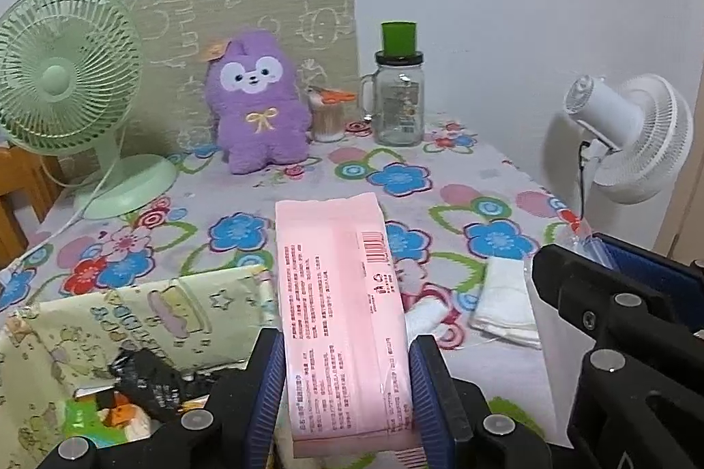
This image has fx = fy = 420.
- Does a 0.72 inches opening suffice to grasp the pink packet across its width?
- No.
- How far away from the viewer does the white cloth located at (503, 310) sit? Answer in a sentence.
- The white cloth located at (503, 310) is at a depth of 12 inches.
